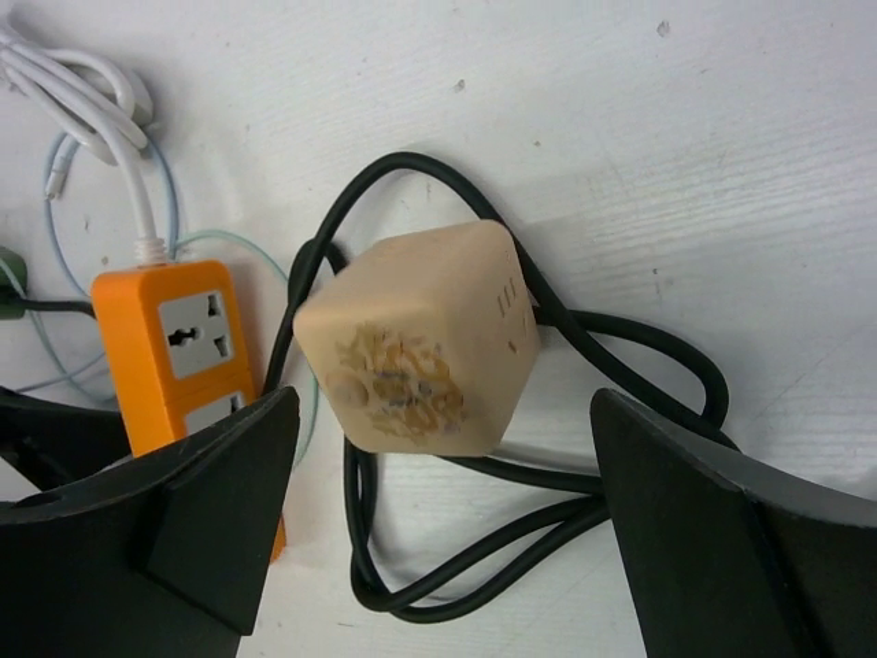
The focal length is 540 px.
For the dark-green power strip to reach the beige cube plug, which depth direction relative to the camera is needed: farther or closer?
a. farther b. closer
b. closer

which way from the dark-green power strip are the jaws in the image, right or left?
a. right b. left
a. right

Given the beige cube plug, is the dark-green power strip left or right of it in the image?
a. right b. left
b. left

